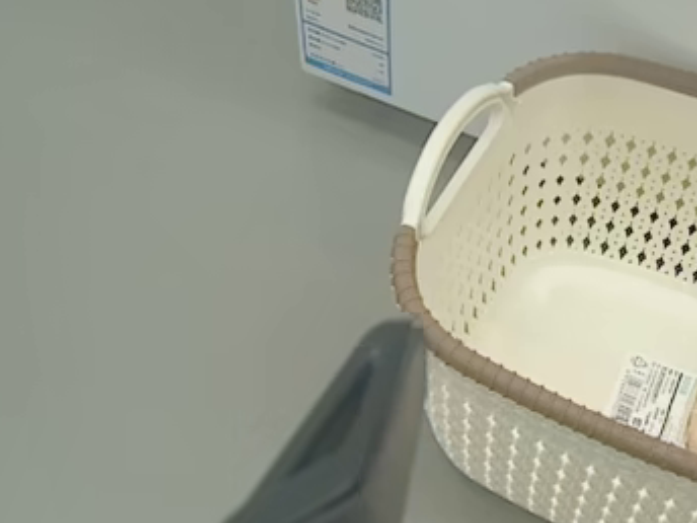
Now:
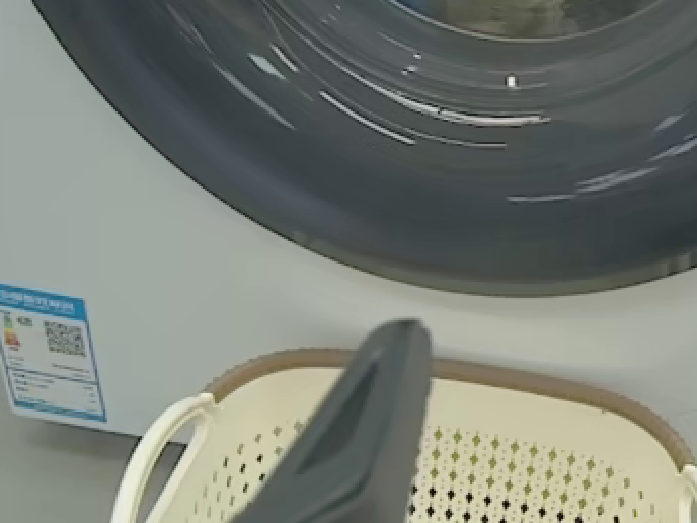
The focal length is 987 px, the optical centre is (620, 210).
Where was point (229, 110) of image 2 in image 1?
out of view
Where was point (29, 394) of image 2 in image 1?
[320, 52]
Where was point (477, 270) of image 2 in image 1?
out of view
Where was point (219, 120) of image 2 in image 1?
out of view
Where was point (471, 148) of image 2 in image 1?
out of view
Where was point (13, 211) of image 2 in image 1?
out of view
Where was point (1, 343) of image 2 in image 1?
out of view
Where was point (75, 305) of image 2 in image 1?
out of view
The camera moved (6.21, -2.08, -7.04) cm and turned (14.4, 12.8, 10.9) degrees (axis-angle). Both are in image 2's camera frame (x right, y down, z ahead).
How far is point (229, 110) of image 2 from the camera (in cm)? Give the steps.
In image 1: out of view, so can't triangulate
Depth ≈ 51.5 cm
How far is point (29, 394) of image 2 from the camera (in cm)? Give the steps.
In image 1: (320, 52)
Lens distortion: too large to triangulate
Depth ≈ 66.9 cm
